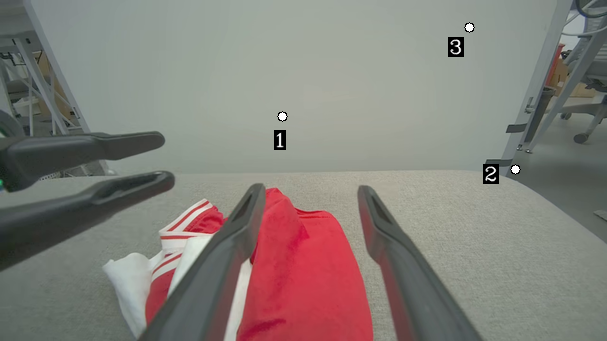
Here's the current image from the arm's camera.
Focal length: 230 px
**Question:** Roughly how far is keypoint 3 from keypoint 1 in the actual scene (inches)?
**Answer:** 17.1 inches.

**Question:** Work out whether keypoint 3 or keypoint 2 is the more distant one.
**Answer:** Keypoint 2.

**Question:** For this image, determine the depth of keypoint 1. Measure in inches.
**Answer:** 23.2 inches.

